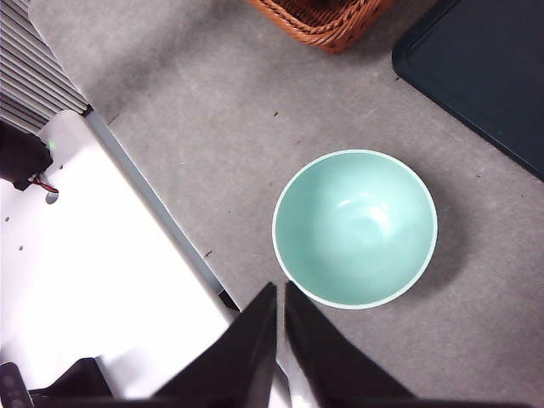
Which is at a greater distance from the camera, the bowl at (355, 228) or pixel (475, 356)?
The bowl at (355, 228).

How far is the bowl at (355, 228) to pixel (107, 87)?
About 0.359 m.

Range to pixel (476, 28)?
About 0.349 m.

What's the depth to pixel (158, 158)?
About 0.423 m.

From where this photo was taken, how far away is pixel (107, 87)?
About 0.480 m.

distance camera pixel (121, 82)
About 0.476 m.

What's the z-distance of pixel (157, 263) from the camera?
About 0.380 m.

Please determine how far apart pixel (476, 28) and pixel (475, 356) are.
About 0.281 m.

